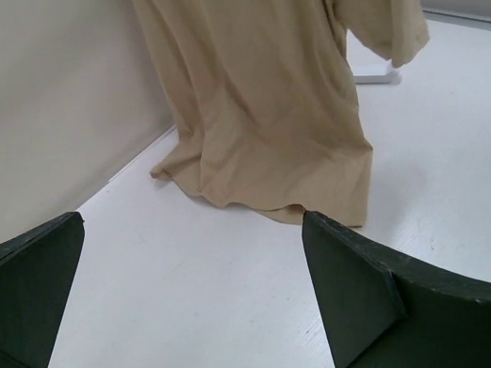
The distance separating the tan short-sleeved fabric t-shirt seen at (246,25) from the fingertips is 43.2cm.
